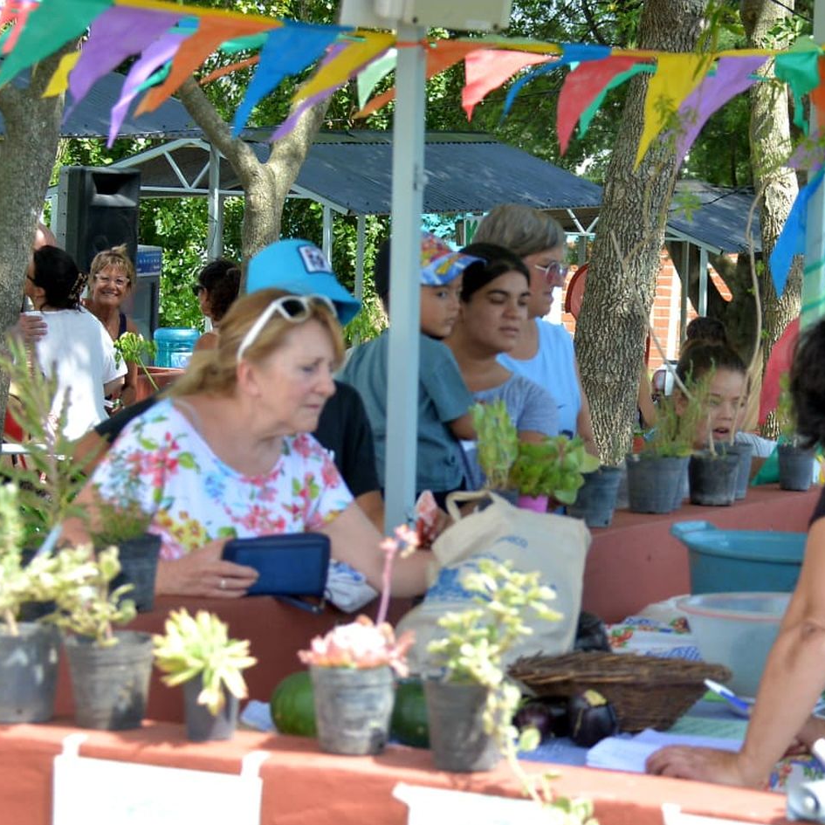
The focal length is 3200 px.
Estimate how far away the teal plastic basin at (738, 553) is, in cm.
782.4
